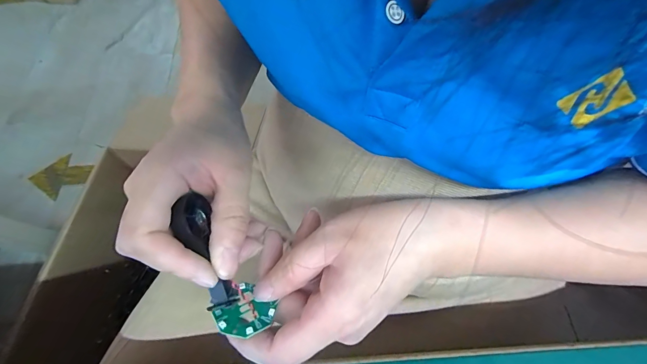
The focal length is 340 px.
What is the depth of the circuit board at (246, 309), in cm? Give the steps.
Endpoints: (232, 337), (278, 300)
Physical span ~ 3.3 cm
Span in the image = sqrt((278 - 232)**2 + (337 - 300)**2) = 59 px
Distance from the camera = focal length * physical span / span in the image = 340 * 3.3 / 59 = 19.0 cm
